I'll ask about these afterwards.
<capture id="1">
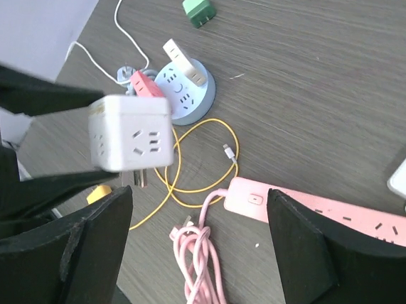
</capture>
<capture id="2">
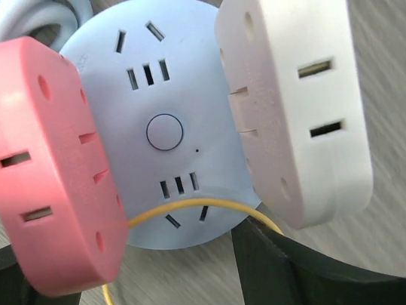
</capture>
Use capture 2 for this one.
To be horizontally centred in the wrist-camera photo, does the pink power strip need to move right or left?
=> right
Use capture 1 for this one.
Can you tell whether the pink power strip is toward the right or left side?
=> right
